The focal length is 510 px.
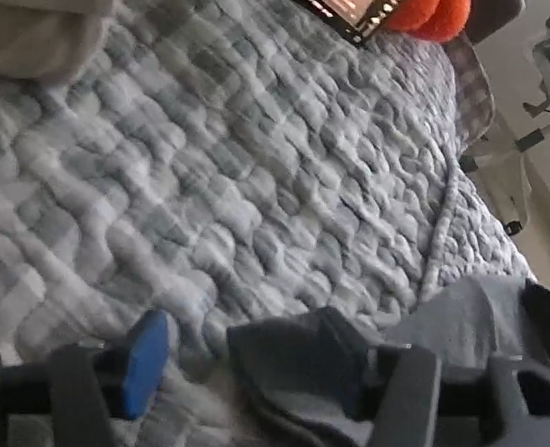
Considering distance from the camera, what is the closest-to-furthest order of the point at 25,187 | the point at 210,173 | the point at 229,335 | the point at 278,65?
the point at 25,187
the point at 229,335
the point at 210,173
the point at 278,65

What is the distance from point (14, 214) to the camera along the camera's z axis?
14.9cm

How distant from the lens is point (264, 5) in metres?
0.320

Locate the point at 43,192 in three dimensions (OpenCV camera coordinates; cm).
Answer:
(-7.8, -1.0, 16.0)

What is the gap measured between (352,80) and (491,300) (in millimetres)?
180

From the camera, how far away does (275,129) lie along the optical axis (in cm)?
26.0

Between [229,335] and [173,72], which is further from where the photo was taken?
[173,72]

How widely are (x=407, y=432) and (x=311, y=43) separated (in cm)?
31.0

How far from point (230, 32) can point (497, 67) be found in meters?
2.249

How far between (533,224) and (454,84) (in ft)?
5.873

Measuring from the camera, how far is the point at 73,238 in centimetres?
16.2

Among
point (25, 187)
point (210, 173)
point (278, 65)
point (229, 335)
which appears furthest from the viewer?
point (278, 65)

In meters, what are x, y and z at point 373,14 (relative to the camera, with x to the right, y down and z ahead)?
(0.083, -0.170, 0.388)

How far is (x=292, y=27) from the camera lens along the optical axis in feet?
1.090

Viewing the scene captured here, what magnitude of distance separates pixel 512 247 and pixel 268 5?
0.874 ft

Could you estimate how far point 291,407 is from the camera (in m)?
0.171

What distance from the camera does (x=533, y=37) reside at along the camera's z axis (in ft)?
5.394

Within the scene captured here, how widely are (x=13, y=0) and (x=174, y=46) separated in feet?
0.354

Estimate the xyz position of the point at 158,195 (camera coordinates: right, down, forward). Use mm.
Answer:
(-46, -11, 196)

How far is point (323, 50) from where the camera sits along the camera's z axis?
13.53 inches

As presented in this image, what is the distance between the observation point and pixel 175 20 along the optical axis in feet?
0.800

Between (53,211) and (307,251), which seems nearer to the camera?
(53,211)
